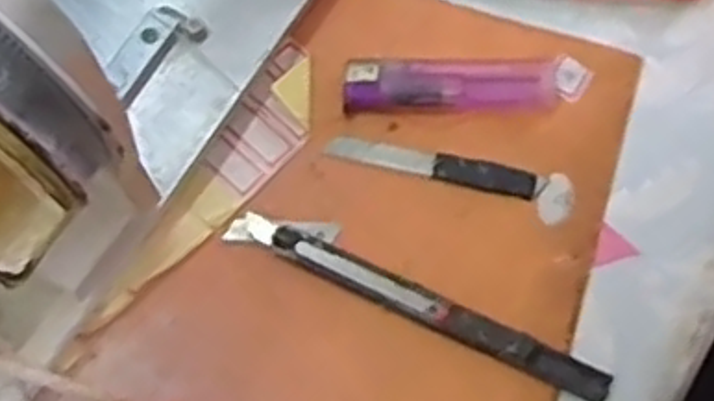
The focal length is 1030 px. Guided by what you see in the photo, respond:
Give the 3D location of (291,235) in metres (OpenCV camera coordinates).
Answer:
(-0.024, 0.013, 0.368)

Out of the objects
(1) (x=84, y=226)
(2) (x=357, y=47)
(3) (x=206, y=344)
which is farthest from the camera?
(2) (x=357, y=47)

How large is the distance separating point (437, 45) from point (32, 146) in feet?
0.705

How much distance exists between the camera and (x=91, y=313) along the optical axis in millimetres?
353

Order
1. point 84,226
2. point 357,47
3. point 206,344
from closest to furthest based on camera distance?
point 84,226 < point 206,344 < point 357,47

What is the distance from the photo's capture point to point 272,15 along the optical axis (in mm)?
382

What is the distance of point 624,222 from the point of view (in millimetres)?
373

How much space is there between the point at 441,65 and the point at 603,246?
8.9cm

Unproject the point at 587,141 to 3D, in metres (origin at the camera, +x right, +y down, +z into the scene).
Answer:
(0.085, -0.022, 0.381)

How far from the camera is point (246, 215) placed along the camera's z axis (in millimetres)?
371

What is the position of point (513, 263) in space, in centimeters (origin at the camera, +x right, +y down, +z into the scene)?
(5.6, 2.3, 36.7)

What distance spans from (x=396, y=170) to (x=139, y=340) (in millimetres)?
110

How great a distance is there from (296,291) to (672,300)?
134 millimetres

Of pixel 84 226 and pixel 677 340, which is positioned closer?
pixel 84 226

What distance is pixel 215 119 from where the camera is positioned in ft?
1.202

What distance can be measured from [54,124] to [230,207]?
16.0 cm

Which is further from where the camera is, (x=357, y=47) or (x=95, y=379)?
(x=357, y=47)

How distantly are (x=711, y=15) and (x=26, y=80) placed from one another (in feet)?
0.929

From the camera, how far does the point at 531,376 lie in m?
0.352

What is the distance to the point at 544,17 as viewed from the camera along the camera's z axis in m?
0.399

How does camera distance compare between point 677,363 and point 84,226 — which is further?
point 677,363

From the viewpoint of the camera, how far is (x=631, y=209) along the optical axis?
375 mm

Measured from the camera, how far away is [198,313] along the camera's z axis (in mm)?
360
